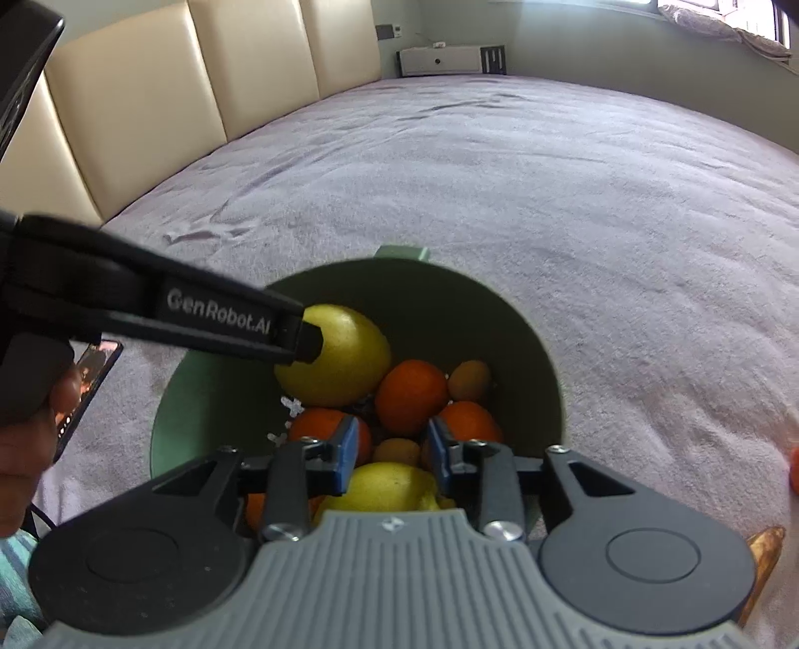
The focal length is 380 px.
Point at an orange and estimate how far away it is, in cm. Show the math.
Position in the image: (412, 393)
Endpoints: (382, 425), (436, 368)
Span in pixels = √((436 − 382)² + (425 − 368)²) = 79 px
Actual span ≈ 4.4 cm
Depth = focal length × actual span ÷ span in pixels = 380 × 4.4 ÷ 79 = 21.2 cm
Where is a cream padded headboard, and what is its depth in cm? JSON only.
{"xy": [134, 100], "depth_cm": 64.7}
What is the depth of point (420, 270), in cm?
21.3
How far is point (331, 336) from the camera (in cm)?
19.7
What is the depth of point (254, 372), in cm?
22.6
